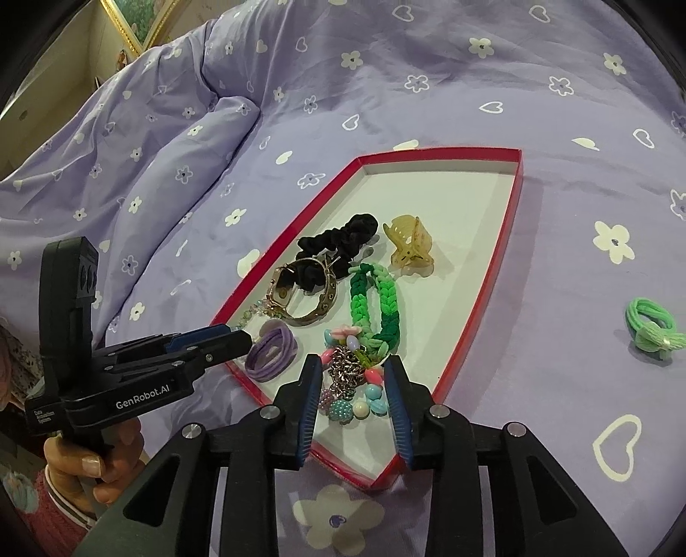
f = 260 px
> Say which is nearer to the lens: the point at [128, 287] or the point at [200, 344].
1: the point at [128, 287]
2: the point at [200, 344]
2
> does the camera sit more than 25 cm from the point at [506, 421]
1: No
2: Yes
1
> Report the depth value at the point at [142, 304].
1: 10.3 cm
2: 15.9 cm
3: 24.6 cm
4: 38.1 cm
4
